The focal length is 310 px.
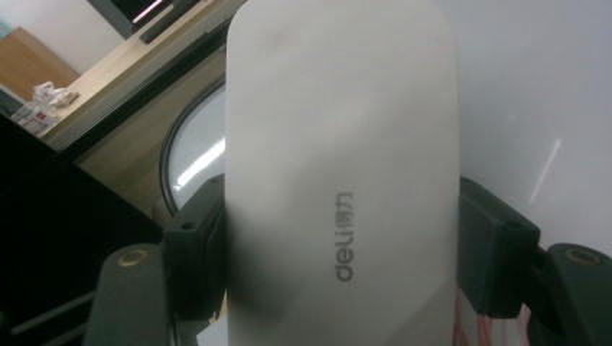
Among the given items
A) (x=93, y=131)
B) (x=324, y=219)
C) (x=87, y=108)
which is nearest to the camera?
(x=324, y=219)

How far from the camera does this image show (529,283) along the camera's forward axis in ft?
0.23

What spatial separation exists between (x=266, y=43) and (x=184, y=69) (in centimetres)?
89.1

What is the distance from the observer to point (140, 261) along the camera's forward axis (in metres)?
0.07

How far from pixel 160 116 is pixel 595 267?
1328 mm

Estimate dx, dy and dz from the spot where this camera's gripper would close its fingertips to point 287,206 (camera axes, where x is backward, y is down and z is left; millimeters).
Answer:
(28, 2, 15)

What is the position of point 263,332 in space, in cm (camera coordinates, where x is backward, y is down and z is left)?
(-8.6, 4.4, 1.2)

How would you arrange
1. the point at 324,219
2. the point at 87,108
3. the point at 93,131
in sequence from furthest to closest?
1. the point at 87,108
2. the point at 93,131
3. the point at 324,219

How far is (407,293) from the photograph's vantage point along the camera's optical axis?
0.09 metres

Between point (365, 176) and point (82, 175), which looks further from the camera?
point (82, 175)

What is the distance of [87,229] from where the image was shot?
102.7cm

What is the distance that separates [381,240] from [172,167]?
0.06m

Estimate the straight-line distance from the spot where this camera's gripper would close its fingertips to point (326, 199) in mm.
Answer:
29

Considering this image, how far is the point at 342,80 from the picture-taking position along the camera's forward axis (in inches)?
3.40

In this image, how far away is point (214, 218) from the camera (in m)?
0.08

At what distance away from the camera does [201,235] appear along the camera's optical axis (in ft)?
0.23

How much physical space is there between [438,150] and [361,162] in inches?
0.86

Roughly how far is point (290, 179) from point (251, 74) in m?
0.03

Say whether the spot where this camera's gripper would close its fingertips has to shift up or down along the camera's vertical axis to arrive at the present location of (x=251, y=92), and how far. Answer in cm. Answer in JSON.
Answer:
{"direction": "up", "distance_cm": 3.0}

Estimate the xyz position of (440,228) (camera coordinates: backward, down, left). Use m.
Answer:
(-0.087, 0.015, -0.037)

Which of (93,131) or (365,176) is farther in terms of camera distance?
(93,131)

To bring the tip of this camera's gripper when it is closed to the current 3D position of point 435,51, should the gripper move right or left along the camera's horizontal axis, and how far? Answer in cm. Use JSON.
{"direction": "right", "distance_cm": 2.7}

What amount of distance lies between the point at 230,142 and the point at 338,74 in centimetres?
3.5

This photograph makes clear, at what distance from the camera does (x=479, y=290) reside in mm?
76

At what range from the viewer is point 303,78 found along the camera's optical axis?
8.6 centimetres

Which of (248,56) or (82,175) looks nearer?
(248,56)

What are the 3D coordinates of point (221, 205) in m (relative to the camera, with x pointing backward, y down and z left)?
(-0.085, 0.009, 0.023)
